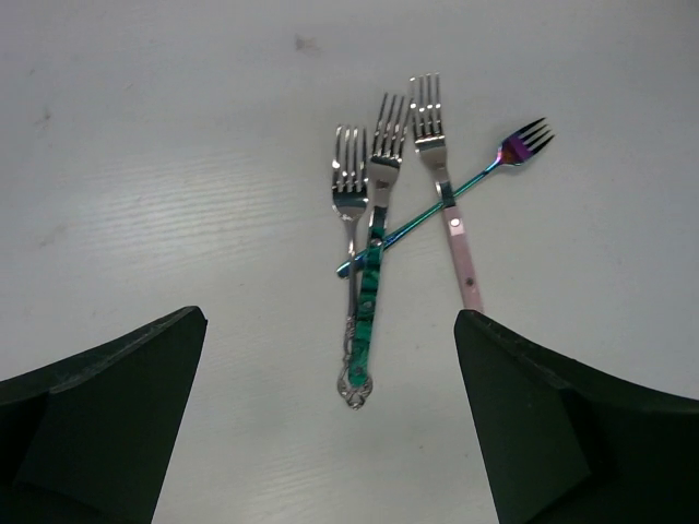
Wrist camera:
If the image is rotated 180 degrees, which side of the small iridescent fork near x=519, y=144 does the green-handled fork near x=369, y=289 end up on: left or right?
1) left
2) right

2)

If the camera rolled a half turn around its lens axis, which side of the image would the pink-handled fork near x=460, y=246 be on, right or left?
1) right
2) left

2)

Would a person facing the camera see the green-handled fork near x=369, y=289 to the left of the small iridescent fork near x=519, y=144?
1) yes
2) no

2)

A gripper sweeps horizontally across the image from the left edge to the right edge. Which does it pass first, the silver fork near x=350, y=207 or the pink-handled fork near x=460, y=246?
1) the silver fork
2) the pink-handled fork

1)

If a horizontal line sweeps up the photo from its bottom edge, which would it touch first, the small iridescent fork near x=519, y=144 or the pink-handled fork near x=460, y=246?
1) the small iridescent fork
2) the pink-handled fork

2)

